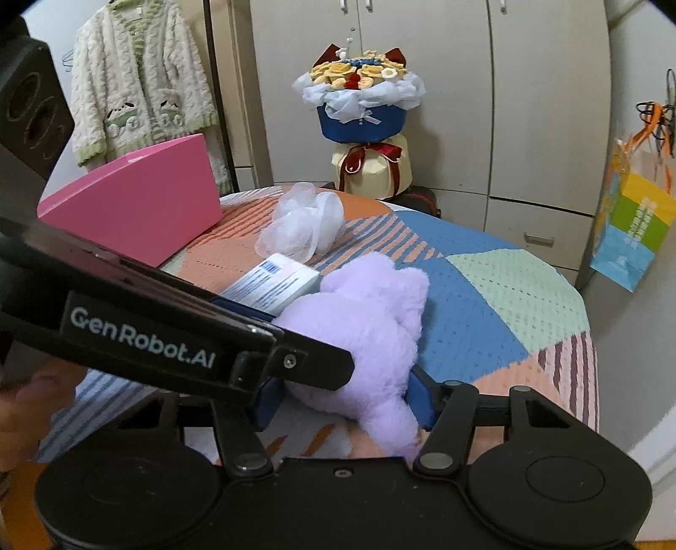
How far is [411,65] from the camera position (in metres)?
0.653

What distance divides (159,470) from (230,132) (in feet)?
4.353

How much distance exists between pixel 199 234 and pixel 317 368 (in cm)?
28.6

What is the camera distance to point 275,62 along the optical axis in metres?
0.756

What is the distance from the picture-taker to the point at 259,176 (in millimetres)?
1190

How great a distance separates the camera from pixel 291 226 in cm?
24.5

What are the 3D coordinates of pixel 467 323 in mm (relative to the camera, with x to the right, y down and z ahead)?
(84, 16, 199)

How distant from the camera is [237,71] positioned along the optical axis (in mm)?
908

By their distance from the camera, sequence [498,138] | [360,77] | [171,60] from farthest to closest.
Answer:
1. [171,60]
2. [498,138]
3. [360,77]

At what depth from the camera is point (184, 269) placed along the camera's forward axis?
0.282 metres

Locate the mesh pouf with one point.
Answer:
[302, 226]

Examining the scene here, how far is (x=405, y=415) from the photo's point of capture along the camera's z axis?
13.6cm

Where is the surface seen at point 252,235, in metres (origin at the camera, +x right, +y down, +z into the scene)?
(-0.097, -0.069, 0.325)

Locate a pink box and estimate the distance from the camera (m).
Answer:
(140,203), 0.248 m

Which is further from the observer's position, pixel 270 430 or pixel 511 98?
pixel 511 98

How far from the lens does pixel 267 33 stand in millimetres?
695

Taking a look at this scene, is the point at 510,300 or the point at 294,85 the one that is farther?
the point at 294,85

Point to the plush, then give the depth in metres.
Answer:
(368, 334), 0.138 metres

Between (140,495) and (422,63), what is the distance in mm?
922

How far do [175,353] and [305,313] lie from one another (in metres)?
0.076
